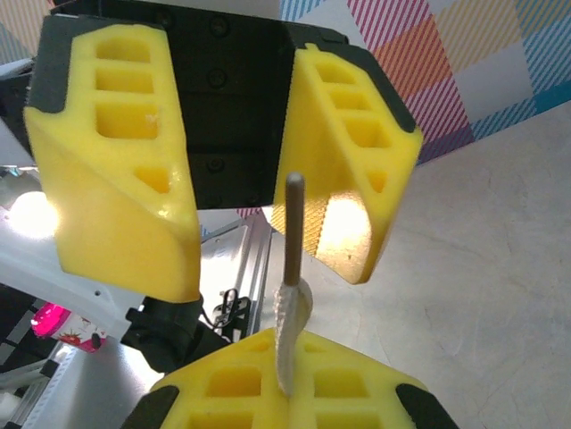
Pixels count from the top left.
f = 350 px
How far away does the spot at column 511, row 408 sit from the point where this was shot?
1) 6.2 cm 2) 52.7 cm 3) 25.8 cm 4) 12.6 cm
3
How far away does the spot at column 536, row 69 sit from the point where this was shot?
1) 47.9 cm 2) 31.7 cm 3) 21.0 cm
1
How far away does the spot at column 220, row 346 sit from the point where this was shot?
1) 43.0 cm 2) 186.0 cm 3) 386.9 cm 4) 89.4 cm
1
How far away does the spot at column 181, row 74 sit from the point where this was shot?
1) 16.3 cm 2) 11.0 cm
2
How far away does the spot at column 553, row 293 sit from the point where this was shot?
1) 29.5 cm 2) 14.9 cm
1
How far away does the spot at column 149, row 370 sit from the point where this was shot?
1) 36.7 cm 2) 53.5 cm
2
